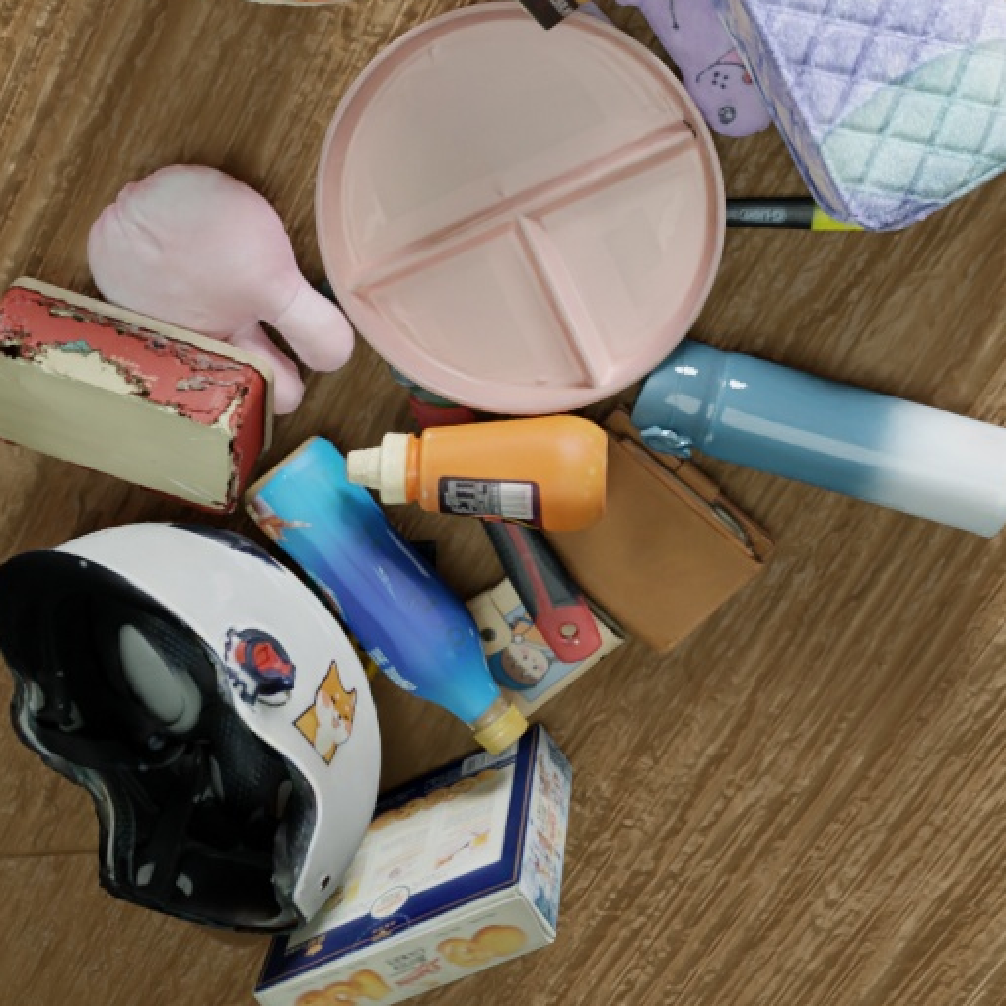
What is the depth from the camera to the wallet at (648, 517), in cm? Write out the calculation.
Opposite edges: (604, 424), (760, 575)
Real size across the view ≈ 13.0 cm
Size in pixels = √((760 - 604)² + (575 - 424)²) = 217 px
Focal length ≈ 1810 px
Depth = focal length · real size / size in pixels = 1810 · 13.0 / 217 = 108.4 cm
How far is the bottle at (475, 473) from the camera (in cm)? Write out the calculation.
Opposite edges: (348, 473), (606, 473)
Real size across the view ≈ 14.8 cm
Size in pixels = 606 - 348 = 258 px
Depth = focal length · real size / size in pixels = 1810 · 14.8 / 258 = 103.8 cm
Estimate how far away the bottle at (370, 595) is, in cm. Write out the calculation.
Opposite edges: (278, 463), (507, 747)
Real size across the view ≈ 21.9 cm
Size in pixels = √((507 - 278)² + (747 - 463)²) = 365 px
Depth = focal length · real size / size in pixels = 1810 · 21.9 / 365 = 108.6 cm
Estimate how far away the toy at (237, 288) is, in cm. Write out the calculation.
Opposite edges: (109, 203), (347, 362)
Real size across the view ≈ 16.5 cm
Size in pixels = √((347 - 109)² + (362 - 203)²) = 286 px
Depth = focal length · real size / size in pixels = 1810 · 16.5 / 286 = 104.4 cm
